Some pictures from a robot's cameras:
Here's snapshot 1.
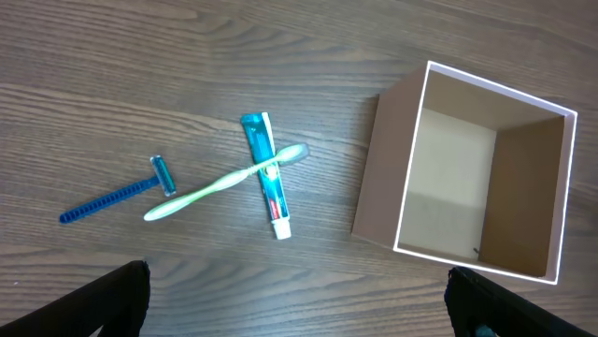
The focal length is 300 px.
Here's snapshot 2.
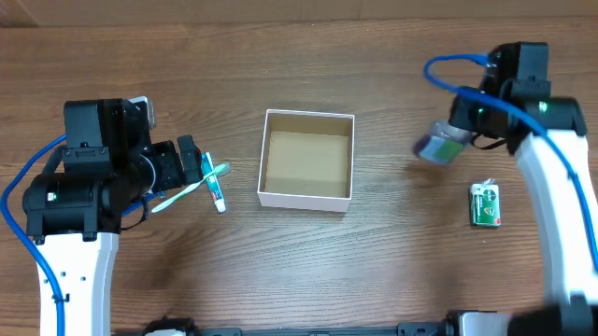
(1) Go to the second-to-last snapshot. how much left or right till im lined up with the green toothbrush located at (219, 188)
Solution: left: 8.7 cm
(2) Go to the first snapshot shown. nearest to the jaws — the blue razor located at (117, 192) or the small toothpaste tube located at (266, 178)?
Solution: the small toothpaste tube
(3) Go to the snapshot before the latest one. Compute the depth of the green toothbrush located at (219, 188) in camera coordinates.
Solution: 33.4 cm
